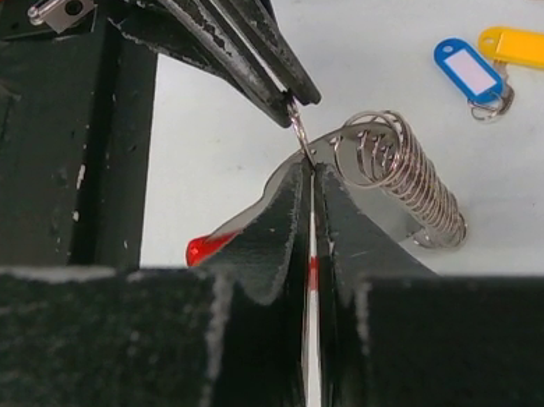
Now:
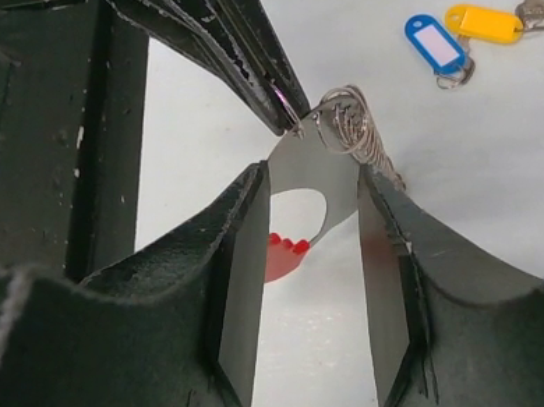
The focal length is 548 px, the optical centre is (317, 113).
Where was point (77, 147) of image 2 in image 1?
[77, 187]
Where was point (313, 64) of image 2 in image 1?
[334, 95]
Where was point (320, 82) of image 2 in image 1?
[343, 111]
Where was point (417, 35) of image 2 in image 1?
[448, 61]
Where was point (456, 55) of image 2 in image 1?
[493, 82]
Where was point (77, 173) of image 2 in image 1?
[76, 216]
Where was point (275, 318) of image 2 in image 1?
hidden
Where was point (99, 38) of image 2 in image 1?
[104, 69]
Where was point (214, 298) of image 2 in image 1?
on the gripper
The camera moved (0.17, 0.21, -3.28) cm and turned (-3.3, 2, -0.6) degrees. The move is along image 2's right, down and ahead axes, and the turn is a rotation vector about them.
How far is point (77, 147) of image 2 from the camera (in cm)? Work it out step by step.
Match in image 1: (77, 187)
Lens distortion: small
Without the rotation = (77, 187) rotated by (3.3, -2, 0.6) degrees = (55, 153)
Parallax in x = 55 - 77 = -22 px
Pixels from centre = 55 - 317 = -262 px
Depth = (focal length * move right - pixels from centre * move ahead) / parallax = (548 * 0.17 - (-262) * (-3.28)) / (-22) = (93.16 - 859.36) / (-22) = -766.2 / (-22) = 34.8 cm
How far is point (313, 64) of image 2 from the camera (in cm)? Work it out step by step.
Match in image 1: (334, 95)
Lens distortion: small
Without the rotation = (334, 95) rotated by (3.3, -2, 0.6) degrees = (315, 63)
Parallax in x = 315 - 313 = 2 px, too small to triangulate
Depth: about 35.6 cm
